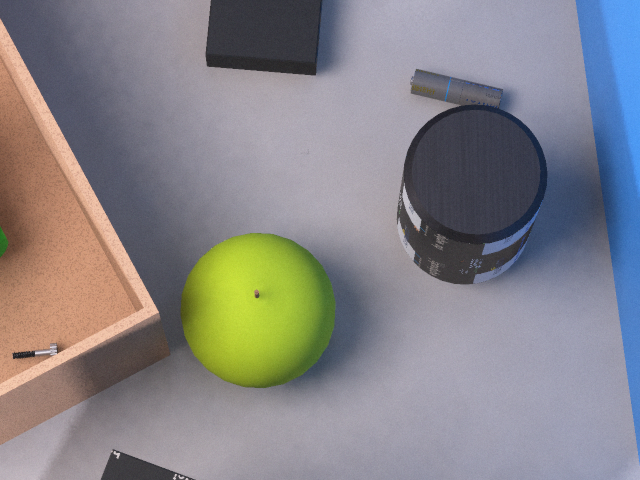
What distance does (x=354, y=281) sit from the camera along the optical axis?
143.9cm

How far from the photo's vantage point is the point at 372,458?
141.8cm

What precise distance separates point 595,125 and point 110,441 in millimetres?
319

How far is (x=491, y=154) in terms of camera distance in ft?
4.403

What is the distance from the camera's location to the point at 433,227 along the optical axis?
1.337 metres

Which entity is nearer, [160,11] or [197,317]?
[197,317]

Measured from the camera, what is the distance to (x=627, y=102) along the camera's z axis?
1.325 meters

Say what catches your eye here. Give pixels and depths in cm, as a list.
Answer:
- battery (454, 89): 144.9 cm
- bolt (37, 352): 142.0 cm

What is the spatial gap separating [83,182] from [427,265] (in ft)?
0.673

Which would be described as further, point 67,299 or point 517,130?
point 67,299

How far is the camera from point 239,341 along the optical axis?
1360mm

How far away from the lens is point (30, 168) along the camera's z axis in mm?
1449

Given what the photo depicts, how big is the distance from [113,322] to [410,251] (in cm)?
16.7

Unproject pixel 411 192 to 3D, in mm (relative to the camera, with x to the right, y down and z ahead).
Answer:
(47, -24, 1339)

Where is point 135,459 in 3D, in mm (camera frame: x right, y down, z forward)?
(-85, 101, 1208)

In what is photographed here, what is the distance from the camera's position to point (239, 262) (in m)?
1.367

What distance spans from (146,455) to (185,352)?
2.38 inches
